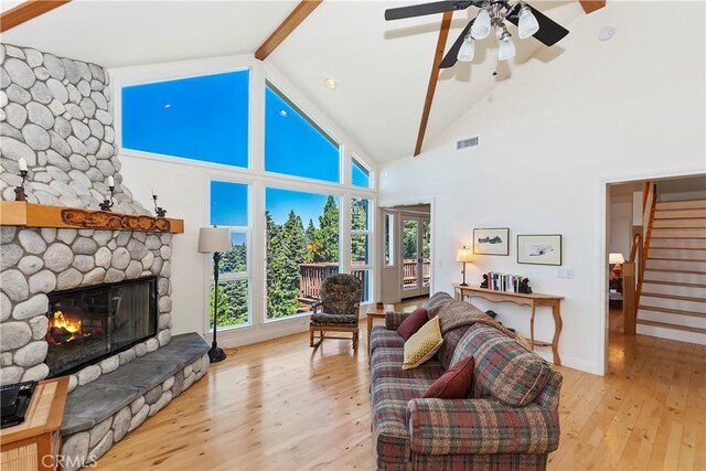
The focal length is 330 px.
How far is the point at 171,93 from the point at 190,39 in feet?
2.64

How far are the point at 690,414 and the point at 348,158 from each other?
5.48 meters

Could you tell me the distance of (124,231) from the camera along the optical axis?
10.6ft

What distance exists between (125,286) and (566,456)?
4.08 meters

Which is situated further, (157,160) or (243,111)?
(243,111)

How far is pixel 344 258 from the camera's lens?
6.29 meters

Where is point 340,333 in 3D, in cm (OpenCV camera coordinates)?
(-21, 160, 544)

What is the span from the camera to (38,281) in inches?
96.4

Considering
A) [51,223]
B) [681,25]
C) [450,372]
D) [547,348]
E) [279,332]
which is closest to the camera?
[450,372]

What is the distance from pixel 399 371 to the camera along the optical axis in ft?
8.64

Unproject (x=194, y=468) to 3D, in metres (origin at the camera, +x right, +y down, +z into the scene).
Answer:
(-1.07, 1.57, 2.25)

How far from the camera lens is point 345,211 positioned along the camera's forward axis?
6.29 meters

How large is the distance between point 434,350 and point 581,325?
250cm

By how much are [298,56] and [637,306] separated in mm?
6729

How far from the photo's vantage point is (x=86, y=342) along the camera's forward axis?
2.95 metres

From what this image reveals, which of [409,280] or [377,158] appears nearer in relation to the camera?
[377,158]

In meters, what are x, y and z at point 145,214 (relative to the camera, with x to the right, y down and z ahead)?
(-2.22, -0.22, 3.56)

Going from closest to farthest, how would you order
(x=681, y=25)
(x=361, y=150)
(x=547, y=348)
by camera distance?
(x=681, y=25)
(x=547, y=348)
(x=361, y=150)

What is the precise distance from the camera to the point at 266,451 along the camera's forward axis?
243 centimetres

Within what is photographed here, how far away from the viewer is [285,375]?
12.4 feet

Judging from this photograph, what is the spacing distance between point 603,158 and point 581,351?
2.29m

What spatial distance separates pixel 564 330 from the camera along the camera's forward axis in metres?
4.15

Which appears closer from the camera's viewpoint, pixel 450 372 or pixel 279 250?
pixel 450 372
